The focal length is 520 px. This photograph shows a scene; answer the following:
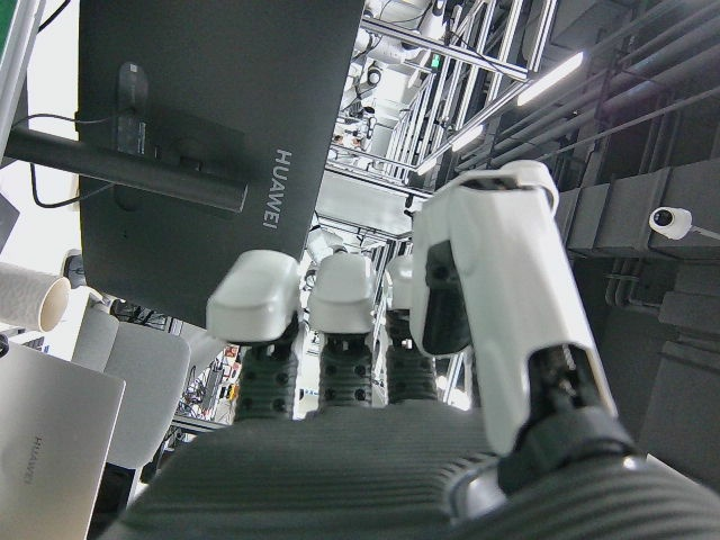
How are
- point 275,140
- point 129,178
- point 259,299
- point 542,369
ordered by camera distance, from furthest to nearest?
point 275,140, point 129,178, point 259,299, point 542,369

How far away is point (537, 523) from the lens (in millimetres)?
86

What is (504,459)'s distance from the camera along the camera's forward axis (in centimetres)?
10.3

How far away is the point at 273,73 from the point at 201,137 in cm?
12.4

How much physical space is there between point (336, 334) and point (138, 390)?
1.695 metres

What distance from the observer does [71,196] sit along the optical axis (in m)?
0.895

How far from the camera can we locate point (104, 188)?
649 millimetres

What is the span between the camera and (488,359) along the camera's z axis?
0.113 m

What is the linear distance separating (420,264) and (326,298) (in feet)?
0.147

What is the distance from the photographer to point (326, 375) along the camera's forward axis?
19.0 cm

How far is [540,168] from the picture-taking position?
145mm

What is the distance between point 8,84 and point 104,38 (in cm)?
43.6

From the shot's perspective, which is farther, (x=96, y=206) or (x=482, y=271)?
(x=96, y=206)

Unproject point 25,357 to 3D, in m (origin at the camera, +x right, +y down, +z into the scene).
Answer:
(-0.500, 0.124, 0.773)

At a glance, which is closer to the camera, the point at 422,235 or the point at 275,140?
the point at 422,235

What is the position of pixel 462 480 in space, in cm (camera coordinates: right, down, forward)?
(2.0, 4.1, 10.4)

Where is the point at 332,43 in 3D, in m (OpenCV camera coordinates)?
(-0.032, -0.251, 0.566)

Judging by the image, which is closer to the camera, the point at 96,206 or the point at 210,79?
the point at 210,79

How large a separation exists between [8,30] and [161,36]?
0.409m

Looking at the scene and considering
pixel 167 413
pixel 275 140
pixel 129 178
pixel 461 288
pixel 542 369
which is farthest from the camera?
pixel 167 413

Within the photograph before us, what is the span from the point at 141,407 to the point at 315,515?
1724 mm

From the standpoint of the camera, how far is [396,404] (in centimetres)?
19.6

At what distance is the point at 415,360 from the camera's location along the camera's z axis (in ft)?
0.737
